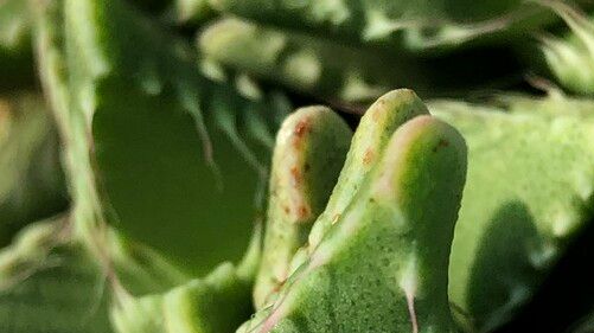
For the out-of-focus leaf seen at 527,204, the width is 1.4 centimetres.
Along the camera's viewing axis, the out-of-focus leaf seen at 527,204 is 10.3 centimetres out.
